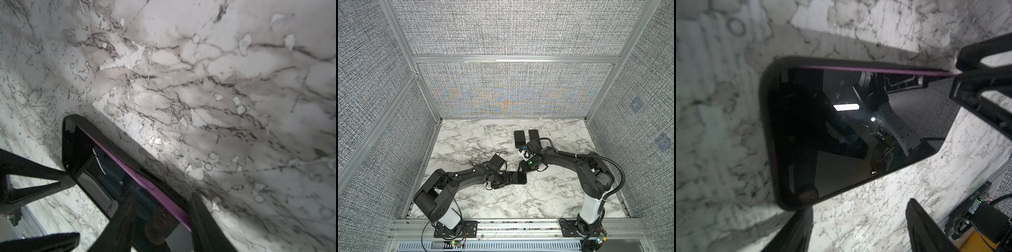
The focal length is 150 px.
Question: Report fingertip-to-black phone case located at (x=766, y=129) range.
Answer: 6.9 cm

